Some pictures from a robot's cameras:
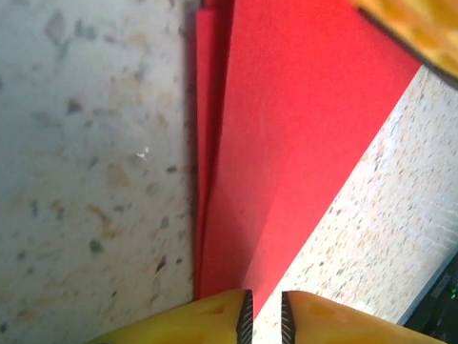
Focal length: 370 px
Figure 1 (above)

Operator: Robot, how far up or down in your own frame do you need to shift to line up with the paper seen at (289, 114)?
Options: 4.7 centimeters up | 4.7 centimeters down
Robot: 4.7 centimeters up
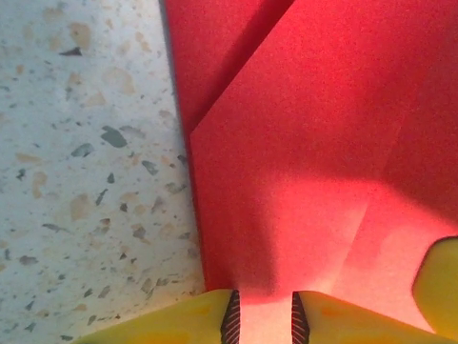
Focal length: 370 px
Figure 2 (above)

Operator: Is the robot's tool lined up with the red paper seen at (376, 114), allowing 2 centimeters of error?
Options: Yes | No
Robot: No
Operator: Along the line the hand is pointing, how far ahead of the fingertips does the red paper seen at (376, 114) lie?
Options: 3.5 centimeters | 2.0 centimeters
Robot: 2.0 centimeters
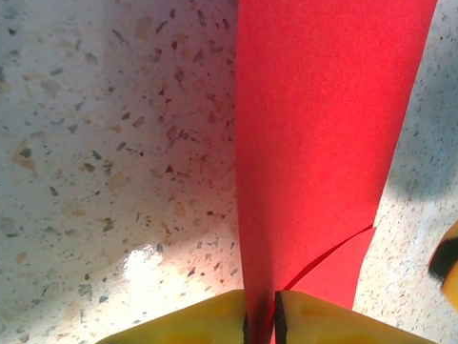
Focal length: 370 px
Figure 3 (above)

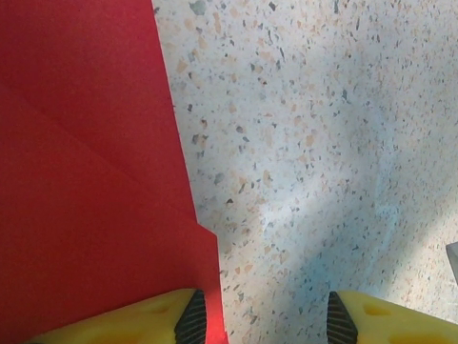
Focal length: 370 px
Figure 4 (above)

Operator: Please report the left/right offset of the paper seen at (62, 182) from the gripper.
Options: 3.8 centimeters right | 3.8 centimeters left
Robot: 3.8 centimeters left
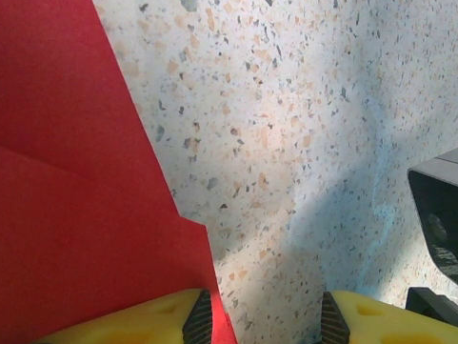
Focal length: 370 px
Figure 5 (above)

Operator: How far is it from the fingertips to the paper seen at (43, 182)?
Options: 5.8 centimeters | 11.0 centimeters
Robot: 5.8 centimeters
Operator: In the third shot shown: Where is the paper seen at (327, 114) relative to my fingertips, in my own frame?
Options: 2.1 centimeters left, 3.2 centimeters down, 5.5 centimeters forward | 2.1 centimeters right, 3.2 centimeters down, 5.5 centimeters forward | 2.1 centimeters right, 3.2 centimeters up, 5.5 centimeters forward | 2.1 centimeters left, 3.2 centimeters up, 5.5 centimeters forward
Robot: 2.1 centimeters right, 3.2 centimeters up, 5.5 centimeters forward
